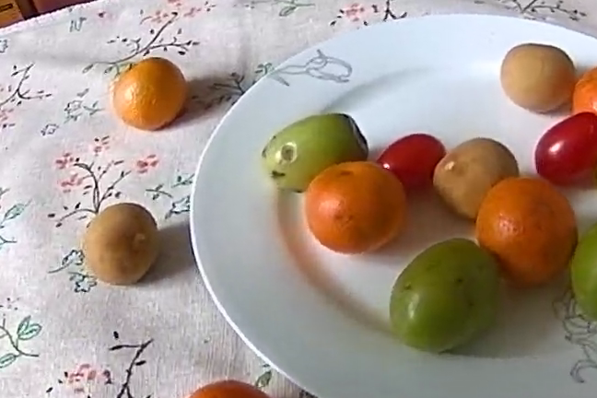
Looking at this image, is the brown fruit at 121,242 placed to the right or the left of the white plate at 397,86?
left
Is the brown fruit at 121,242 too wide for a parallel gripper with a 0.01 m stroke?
Yes
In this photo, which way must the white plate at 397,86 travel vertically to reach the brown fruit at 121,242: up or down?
down
